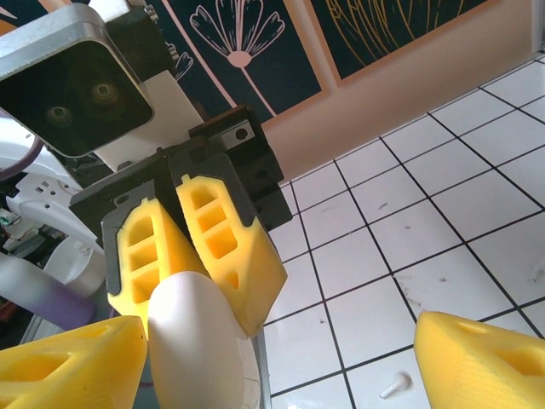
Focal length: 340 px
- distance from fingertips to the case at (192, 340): 23 millimeters
